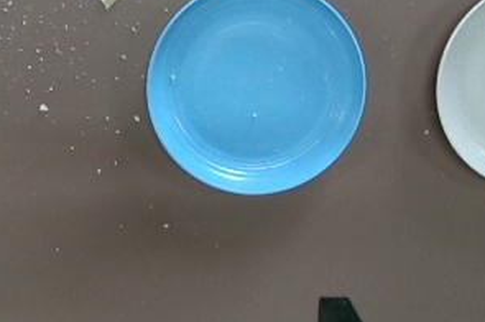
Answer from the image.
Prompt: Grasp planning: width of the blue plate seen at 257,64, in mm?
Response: 195

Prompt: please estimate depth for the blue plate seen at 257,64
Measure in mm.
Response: 586

